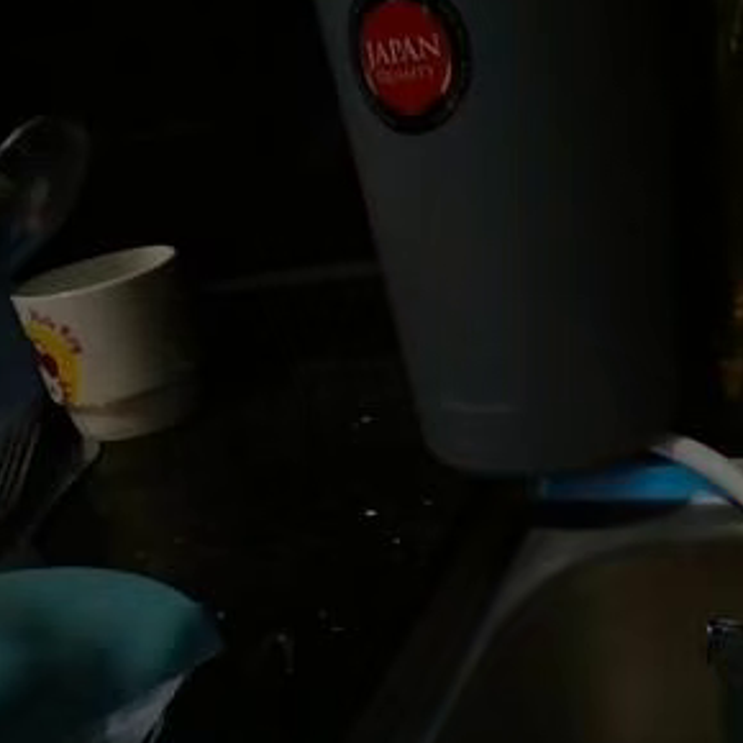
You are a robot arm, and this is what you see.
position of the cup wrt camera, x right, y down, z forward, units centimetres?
(-15.2, -8.7, 50.2)

